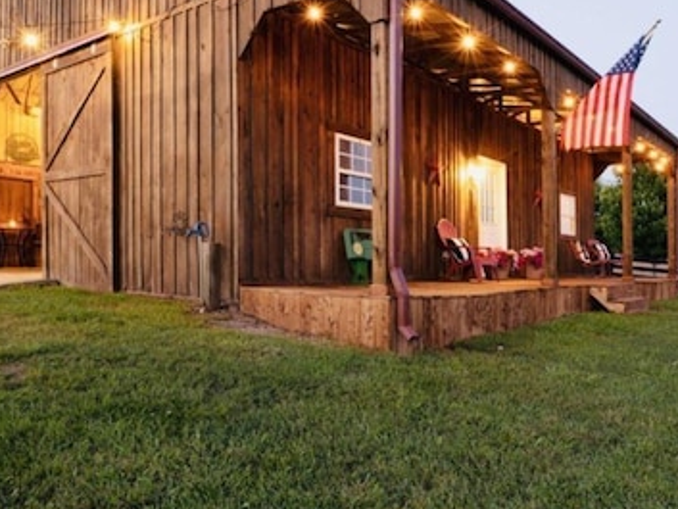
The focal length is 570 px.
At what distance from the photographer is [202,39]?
19.9 feet

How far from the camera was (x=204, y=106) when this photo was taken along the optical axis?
19.8 ft

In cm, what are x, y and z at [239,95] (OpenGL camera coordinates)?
(-98, 159, -570)

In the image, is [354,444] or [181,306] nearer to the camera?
[354,444]

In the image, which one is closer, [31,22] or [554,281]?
[554,281]

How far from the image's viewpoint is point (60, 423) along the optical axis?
2.69 meters

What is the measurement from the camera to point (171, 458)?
7.95ft

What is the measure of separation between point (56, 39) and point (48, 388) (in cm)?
646

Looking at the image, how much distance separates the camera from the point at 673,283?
10.6 metres

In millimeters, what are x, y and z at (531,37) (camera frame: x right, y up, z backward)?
(2300, 2591, -6594)

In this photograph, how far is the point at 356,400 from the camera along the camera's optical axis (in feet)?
10.6

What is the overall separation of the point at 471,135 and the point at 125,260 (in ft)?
18.8

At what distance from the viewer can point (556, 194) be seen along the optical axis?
6.70 meters

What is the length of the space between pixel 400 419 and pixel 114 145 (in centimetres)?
542

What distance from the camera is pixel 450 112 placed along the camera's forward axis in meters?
8.94

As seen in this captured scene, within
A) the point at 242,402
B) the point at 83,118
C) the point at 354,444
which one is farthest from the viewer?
the point at 83,118

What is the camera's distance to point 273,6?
5.27 meters

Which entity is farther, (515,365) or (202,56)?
(202,56)

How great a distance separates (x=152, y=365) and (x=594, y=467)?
253cm

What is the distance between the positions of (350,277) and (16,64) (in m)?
5.97

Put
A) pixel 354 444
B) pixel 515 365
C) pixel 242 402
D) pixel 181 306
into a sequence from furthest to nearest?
pixel 181 306 > pixel 515 365 > pixel 242 402 > pixel 354 444

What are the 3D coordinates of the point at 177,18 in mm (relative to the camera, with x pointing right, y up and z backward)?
(-1761, 2611, -6353)

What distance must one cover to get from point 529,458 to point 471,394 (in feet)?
3.02
